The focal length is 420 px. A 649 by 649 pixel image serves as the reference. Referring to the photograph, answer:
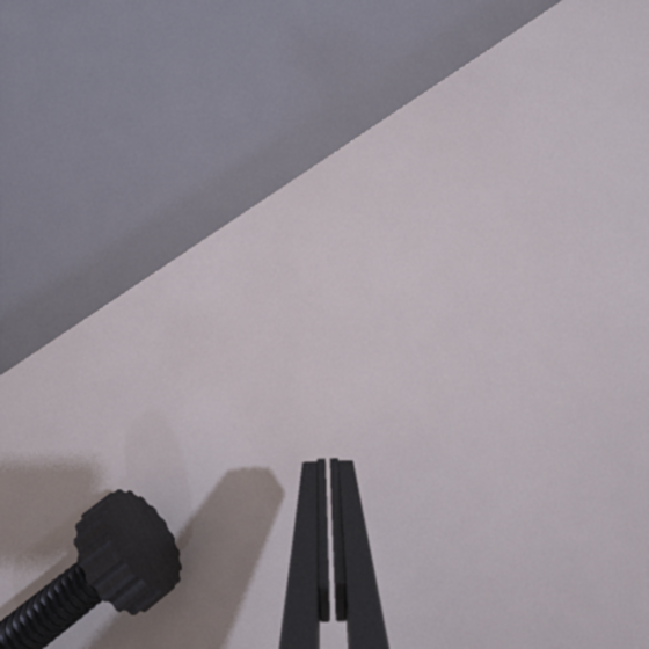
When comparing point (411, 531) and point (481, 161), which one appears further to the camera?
point (481, 161)

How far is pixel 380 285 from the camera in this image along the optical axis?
18.6cm

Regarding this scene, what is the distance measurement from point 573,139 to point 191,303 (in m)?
0.195

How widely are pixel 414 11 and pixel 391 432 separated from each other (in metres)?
0.647

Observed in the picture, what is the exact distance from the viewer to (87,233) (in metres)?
0.547

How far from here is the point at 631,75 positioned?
0.209 meters

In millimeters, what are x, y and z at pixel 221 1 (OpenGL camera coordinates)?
(-105, 329, -432)

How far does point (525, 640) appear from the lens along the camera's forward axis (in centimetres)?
13.7

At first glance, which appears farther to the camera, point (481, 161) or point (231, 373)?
point (481, 161)

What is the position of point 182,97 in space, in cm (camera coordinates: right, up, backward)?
(-16.3, 25.9, -48.5)

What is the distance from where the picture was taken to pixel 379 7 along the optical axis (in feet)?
1.807

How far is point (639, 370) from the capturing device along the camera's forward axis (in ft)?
0.529

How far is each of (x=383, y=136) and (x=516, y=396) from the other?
14.0cm

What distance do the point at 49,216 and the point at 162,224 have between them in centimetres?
14.6

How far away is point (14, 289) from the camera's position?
54.5cm

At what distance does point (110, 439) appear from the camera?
17.7cm
